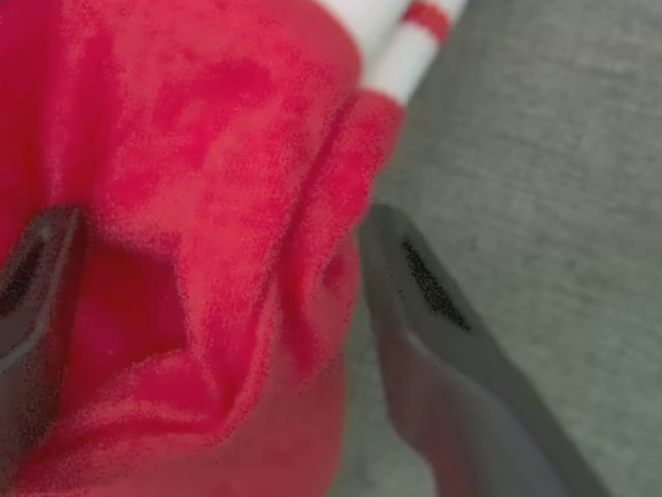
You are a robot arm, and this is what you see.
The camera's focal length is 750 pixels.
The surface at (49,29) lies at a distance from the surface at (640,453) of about 100 mm.
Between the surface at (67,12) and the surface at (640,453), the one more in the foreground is the surface at (67,12).
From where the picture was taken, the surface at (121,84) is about 91 mm away.
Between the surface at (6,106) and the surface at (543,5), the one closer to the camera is the surface at (6,106).
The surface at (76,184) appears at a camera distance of 98 mm.
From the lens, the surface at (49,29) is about 91 mm away.
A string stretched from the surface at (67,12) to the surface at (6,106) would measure 16 mm.
